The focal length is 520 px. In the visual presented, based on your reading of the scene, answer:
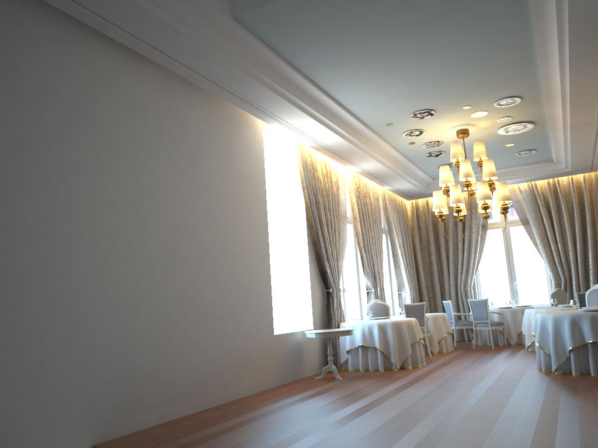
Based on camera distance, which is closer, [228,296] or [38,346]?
[38,346]

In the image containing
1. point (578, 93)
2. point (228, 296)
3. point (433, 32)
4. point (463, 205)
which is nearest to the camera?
point (433, 32)

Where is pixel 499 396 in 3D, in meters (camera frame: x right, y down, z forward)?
(2.30, 1.98, 5.93)

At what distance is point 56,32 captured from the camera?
5.08 m

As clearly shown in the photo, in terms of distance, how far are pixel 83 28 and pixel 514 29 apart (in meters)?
4.96

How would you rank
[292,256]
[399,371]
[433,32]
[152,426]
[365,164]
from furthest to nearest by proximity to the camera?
[365,164]
[292,256]
[399,371]
[433,32]
[152,426]

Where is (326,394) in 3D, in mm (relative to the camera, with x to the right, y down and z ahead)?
(365, 2246, 6810)

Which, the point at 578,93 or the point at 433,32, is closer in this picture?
the point at 433,32

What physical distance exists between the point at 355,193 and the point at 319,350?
3.94 m

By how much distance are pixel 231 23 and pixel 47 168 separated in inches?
97.6

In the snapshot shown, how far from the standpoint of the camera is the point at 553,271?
13055 mm

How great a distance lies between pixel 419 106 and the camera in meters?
8.59

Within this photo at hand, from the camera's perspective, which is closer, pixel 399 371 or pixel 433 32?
pixel 433 32

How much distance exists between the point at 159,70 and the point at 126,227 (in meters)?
2.10

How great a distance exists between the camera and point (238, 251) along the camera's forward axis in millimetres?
7393

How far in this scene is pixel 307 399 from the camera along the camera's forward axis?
6.55m

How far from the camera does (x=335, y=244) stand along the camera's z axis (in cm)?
1011

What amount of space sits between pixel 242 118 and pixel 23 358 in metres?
4.78

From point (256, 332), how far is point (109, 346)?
107 inches

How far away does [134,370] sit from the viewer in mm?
5384

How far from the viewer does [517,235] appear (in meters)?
20.1

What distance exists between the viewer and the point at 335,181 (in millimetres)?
10632

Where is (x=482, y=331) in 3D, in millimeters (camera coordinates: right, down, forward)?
(4400, 2589, 12447)
